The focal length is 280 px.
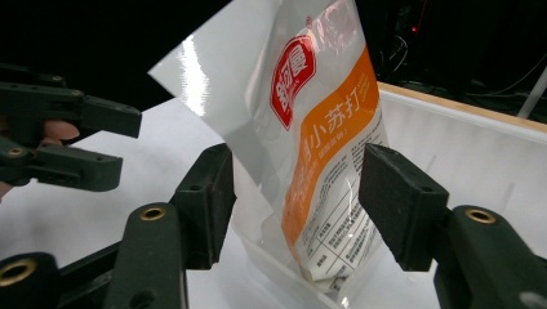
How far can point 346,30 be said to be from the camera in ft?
0.457

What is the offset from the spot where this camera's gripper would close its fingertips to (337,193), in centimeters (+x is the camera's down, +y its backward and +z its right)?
(1.6, -5.0, 2.8)

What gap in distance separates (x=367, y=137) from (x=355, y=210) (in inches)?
1.76

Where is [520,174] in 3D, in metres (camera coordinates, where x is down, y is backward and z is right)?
(0.012, -0.171, 0.152)

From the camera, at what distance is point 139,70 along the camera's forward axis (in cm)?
91.7

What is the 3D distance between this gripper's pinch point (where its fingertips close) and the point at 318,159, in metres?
0.036

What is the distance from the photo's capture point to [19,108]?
0.181m

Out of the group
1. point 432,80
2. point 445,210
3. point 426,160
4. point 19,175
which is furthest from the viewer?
point 432,80

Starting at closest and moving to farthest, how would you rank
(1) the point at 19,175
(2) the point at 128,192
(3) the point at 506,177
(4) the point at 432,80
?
(1) the point at 19,175
(3) the point at 506,177
(2) the point at 128,192
(4) the point at 432,80

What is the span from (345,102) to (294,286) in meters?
0.110

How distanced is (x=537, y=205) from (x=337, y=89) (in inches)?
5.76

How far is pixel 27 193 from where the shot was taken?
0.287 m

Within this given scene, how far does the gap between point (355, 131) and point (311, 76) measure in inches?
1.78

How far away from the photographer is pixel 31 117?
0.614 ft

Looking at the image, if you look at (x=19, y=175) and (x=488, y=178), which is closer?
(x=19, y=175)

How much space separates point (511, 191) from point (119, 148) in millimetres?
374

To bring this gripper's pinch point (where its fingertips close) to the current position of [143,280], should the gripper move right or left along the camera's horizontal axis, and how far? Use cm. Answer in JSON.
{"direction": "left", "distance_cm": 3.2}

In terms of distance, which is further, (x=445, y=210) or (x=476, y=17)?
(x=476, y=17)

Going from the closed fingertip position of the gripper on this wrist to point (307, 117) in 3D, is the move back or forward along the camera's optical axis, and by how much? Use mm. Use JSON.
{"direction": "forward", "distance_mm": 23}

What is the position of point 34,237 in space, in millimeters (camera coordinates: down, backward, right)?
(73, -245, -210)

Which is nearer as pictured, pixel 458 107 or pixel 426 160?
pixel 426 160

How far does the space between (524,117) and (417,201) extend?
1.637 meters

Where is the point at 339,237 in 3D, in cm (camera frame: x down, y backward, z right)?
(5.0, -16.7, 4.0)

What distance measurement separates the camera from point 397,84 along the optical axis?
171.6 centimetres

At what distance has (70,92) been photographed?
19.7cm

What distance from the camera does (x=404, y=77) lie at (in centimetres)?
172.7

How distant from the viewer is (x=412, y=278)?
0.619 feet
